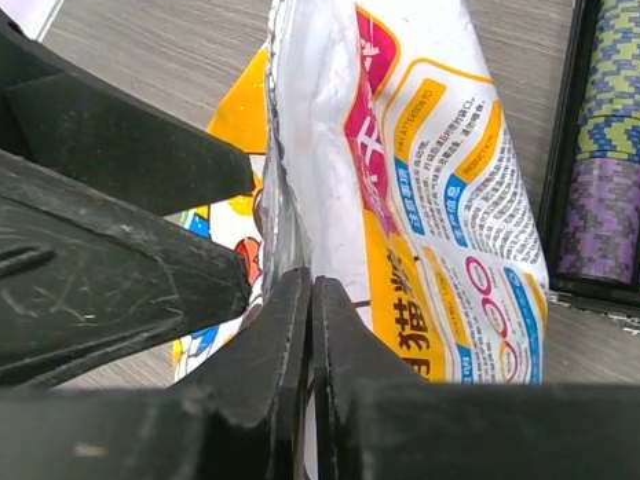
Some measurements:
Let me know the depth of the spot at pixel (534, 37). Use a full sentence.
Looking through the camera, the spot at pixel (534, 37) is about 40.4 centimeters away.

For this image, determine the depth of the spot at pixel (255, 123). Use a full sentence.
The picture puts the spot at pixel (255, 123) at a depth of 23.5 centimeters.

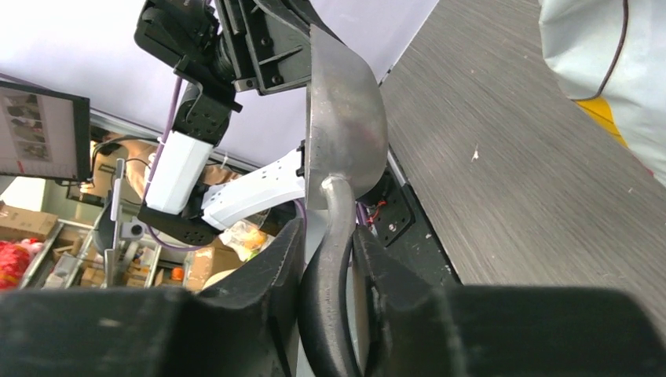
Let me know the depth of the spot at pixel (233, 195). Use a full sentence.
Looking through the camera, the spot at pixel (233, 195) is about 52.6 centimeters away.

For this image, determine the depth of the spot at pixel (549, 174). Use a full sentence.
The picture puts the spot at pixel (549, 174) at a depth of 33.1 centimeters.

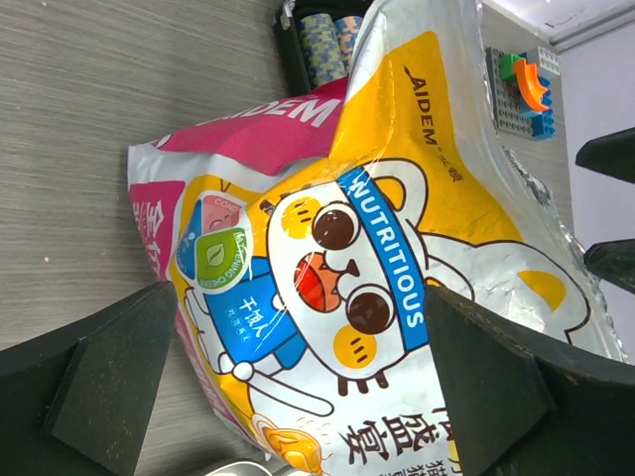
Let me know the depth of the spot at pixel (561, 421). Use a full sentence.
Looking through the camera, the spot at pixel (561, 421) is about 7.2 centimeters away.

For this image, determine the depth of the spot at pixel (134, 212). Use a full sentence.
The picture puts the spot at pixel (134, 212) at a depth of 31.3 centimeters.

